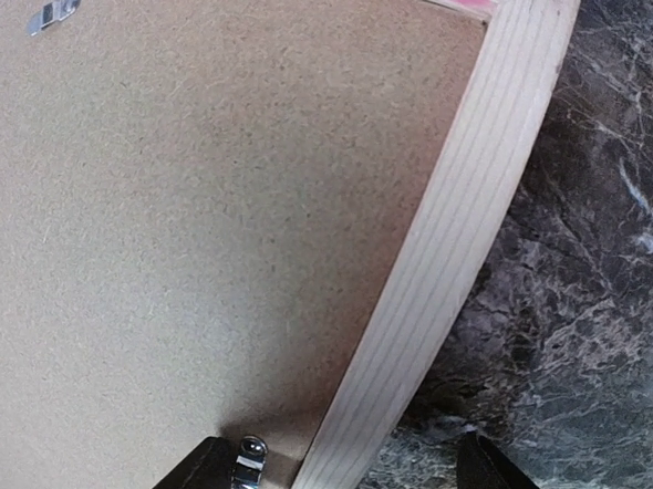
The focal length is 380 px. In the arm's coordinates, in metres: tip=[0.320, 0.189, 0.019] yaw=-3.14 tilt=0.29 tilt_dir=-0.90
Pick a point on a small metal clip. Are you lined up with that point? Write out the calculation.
Small metal clip: pixel (251, 448)
Spot straight below the gripper: (347, 453)
Gap right in the picture ≈ -0.028 m
Gap up in the picture ≈ -0.003 m
Picture right, in the arm's axes = (cos(yaw), sin(yaw)) = (cos(-3.14), sin(-3.14)) = (-1.000, -0.002)
Picture up, in the arm's axes = (-sin(yaw), cos(yaw)) = (0.002, -1.000)
Move = gap right * picture right + gap up * picture up = -0.028 * (-1.000, -0.002) + (-0.003) * (0.002, -1.000) = (0.028, 0.003) m
Target = tip + move = (0.320, 0.189) + (0.028, 0.003) = (0.348, 0.192) m
Distance to move = sqrt(0.028^2 + 0.003^2) = 0.028 m
Lined up (within 0.02 m)? 0.028 >= 0.02, so no
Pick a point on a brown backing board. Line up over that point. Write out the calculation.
Brown backing board: pixel (217, 163)
Spot straight below the gripper: (347, 453)
Gap right in the picture ≈ -0.032 m
Gap up in the picture ≈ 0.077 m
Picture right, in the arm's axes = (cos(yaw), sin(yaw)) = (cos(-3.14), sin(-3.14)) = (-1.000, -0.002)
Picture up, in the arm's axes = (-sin(yaw), cos(yaw)) = (0.002, -1.000)
Move = gap right * picture right + gap up * picture up = -0.032 * (-1.000, -0.002) + 0.077 * (0.002, -1.000) = (0.032, -0.077) m
Target = tip + move = (0.320, 0.189) + (0.032, -0.077) = (0.352, 0.112) m
Distance to move = sqrt(0.032^2 + (-0.077)^2) = 0.083 m
Already lined up (within 0.02 m)? 0.083 >= 0.02, so no
